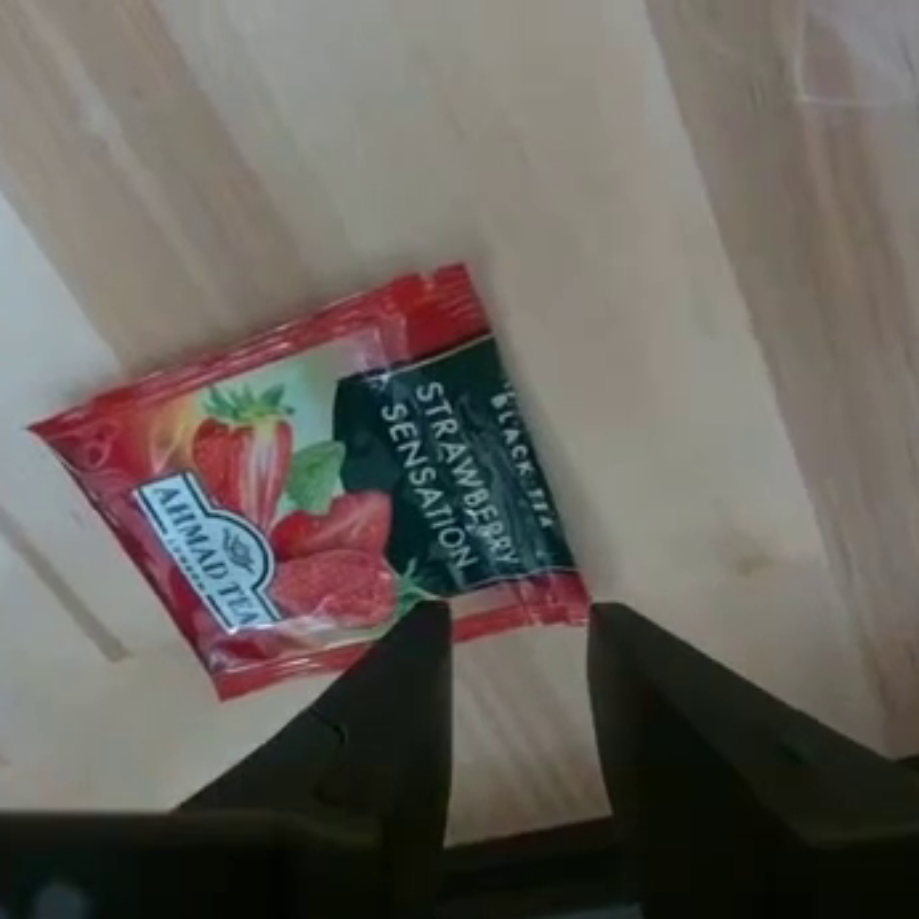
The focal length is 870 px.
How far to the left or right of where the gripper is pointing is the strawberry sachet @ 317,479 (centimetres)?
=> left by 3.0 centimetres
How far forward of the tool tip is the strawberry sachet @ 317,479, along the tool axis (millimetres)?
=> 36 millimetres
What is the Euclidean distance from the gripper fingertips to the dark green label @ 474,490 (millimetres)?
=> 33 millimetres
